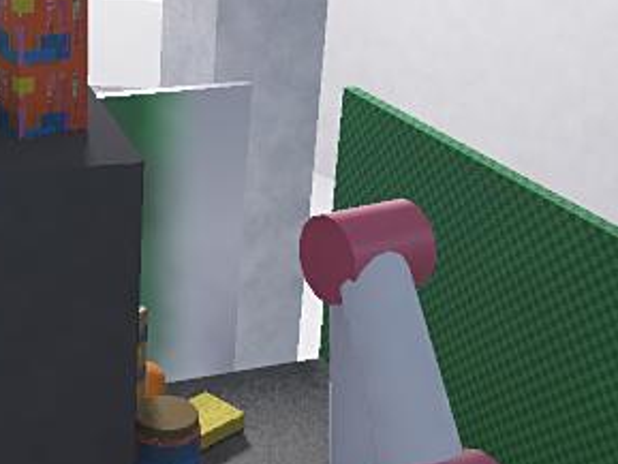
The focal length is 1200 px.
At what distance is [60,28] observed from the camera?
1.048 metres

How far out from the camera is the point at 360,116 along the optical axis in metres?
1.667

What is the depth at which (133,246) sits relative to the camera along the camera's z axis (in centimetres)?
105.6

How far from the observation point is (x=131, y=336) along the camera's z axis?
109.1cm

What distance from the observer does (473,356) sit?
150.4cm

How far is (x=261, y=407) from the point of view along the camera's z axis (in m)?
1.698

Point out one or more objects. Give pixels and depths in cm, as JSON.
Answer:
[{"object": "jar", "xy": [165, 460], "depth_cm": 138.7}]

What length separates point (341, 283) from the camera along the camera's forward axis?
104.8 centimetres
